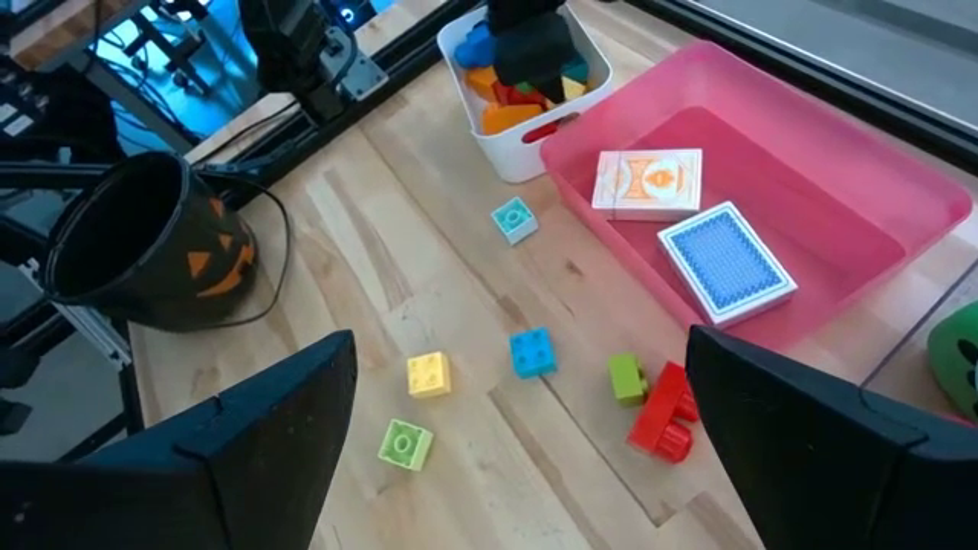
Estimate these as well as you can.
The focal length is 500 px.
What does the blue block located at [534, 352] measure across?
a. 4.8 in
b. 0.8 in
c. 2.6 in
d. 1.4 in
d
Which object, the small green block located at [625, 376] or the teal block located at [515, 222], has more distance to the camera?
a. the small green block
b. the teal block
b
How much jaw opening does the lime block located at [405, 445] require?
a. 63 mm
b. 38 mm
b
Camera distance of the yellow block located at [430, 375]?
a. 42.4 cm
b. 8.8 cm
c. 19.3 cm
a
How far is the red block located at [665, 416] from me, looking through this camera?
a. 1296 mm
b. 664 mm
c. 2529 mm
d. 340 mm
d
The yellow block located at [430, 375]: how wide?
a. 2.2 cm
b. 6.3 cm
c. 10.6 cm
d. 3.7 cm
d
